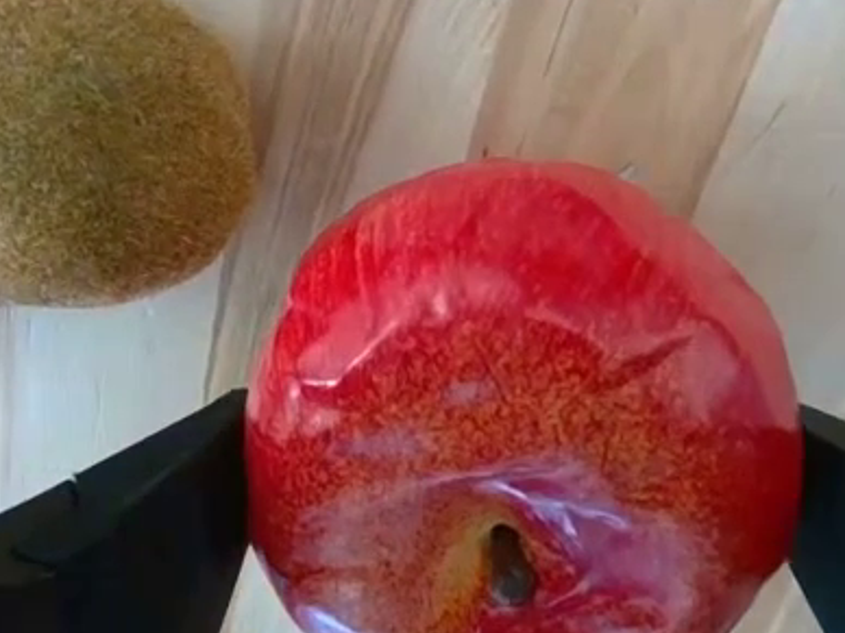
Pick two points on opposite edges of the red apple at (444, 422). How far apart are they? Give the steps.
Physical span: about 6.8 cm
Edge pixels: (247, 422), (800, 422)
Span in pixels = 800 - 247 = 553 px
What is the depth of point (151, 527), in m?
0.072
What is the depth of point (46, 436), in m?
0.169
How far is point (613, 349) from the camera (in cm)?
7.7
